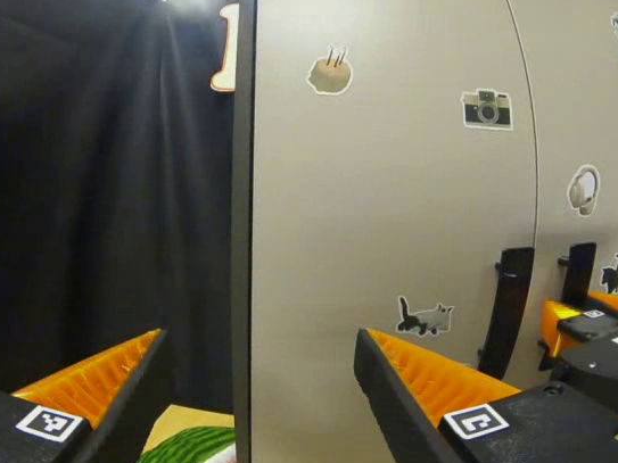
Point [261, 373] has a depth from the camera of 31 centimeters.
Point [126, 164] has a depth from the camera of 89 centimeters.
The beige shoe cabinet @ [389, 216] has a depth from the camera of 29 centimeters.
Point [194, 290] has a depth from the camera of 105 centimeters.
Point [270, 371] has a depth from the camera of 31 centimeters.
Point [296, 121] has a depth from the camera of 28 centimeters.
